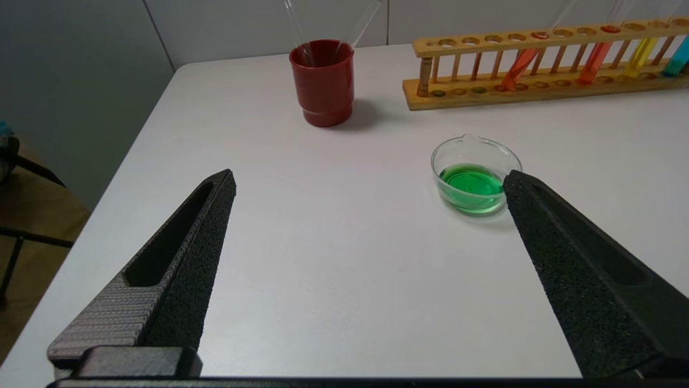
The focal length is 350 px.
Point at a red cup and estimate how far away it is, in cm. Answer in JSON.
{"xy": [324, 80], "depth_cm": 43.3}
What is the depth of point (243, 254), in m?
0.345
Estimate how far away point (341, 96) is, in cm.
46.3
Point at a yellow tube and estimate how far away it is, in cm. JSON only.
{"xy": [647, 43], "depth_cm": 44.9}
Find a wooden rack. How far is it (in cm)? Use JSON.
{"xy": [434, 92], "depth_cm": 50.0}
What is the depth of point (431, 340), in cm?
27.5
